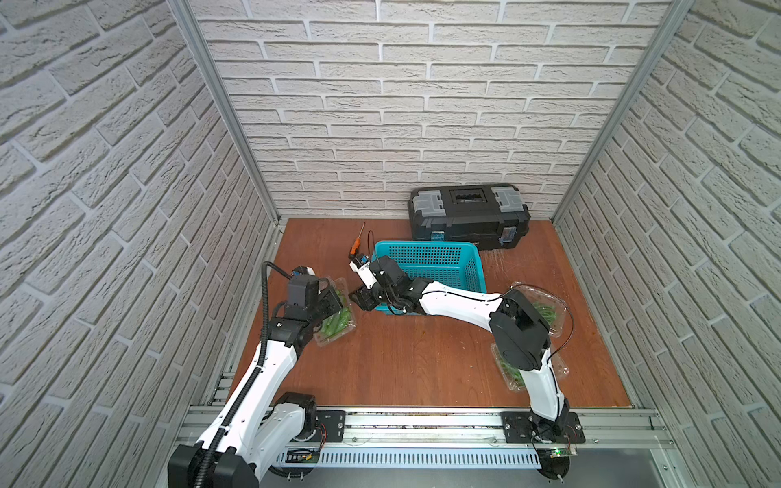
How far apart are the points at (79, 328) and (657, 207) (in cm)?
127.6
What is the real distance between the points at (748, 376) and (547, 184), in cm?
76.6
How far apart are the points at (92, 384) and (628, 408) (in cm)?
121.9
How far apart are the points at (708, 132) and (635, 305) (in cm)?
46.4
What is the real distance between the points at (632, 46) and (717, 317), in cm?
70.6
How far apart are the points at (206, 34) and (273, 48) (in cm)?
16.8
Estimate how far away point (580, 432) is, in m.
0.751
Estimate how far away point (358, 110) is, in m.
0.926
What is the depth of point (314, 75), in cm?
84.6
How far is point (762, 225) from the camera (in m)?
0.545
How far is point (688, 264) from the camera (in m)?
0.693
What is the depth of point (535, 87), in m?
0.869
